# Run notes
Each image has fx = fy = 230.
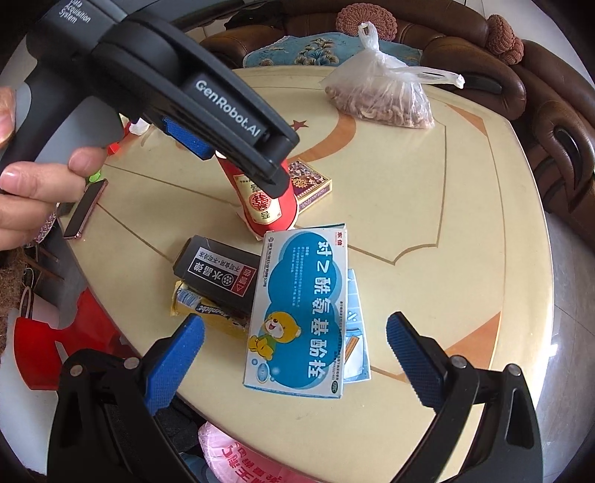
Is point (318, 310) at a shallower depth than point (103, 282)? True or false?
true
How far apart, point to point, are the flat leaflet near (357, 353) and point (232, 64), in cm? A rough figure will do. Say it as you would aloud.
one hundred fifty-four centimetres
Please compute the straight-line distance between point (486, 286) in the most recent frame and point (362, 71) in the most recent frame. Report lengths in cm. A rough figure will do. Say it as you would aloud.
thirty-six centimetres
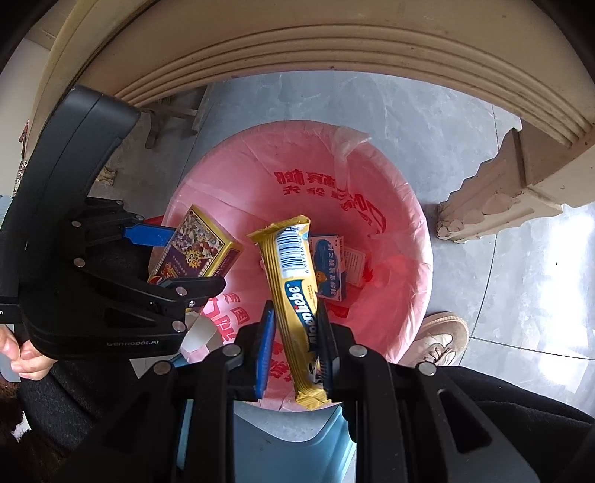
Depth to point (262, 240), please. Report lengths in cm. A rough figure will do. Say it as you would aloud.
twelve centimetres
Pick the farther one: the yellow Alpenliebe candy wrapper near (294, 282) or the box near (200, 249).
the box
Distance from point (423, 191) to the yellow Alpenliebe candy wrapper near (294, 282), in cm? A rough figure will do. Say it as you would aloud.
forty centimetres
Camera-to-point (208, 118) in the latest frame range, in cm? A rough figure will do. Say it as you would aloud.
fifty-seven centimetres
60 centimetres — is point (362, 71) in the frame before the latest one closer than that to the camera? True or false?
true
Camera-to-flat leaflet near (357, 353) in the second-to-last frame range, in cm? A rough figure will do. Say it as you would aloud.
fourteen centimetres
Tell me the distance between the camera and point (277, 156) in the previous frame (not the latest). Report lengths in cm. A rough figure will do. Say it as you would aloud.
seven centimetres
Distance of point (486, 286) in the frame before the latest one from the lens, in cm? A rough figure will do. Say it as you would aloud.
eighteen centimetres
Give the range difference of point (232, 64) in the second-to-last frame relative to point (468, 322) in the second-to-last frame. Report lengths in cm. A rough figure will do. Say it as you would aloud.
eighty-four centimetres
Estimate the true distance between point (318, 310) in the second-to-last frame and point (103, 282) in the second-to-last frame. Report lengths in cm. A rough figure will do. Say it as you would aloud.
thirty-three centimetres
